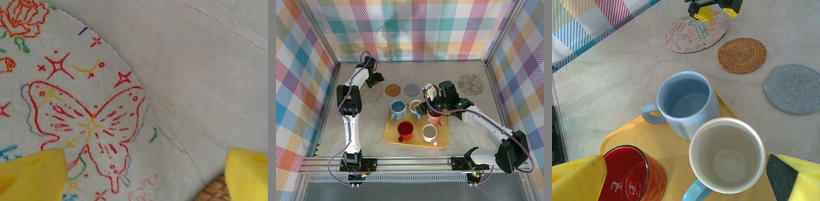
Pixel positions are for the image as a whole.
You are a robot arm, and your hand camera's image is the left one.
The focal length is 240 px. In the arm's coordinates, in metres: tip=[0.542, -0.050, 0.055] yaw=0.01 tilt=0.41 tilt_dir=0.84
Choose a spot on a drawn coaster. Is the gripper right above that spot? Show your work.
Drawn coaster: at (42, 93)
Spot straight below the gripper: (129, 134)
Gap right in the image ≈ -0.038 m
Gap up in the image ≈ 0.023 m
Image right, in the arm's axes = (cos(yaw), sin(yaw)) = (cos(0.01), sin(0.01)) = (1.000, 0.010)
Image up, in the arm's axes = (-sin(yaw), cos(yaw)) = (-0.010, 1.000)
Move = gap right × image right + gap up × image up = -0.038 × (1.000, 0.010) + 0.023 × (-0.010, 1.000) = (-0.038, 0.023) m
New position = tip + move = (0.542, -0.050) + (-0.038, 0.023) = (0.504, -0.027) m
Length of the move = √((-0.038)² + 0.023²) = 0.044 m
Lined up (within 0.02 m)? 0.044 ≥ 0.02, so no
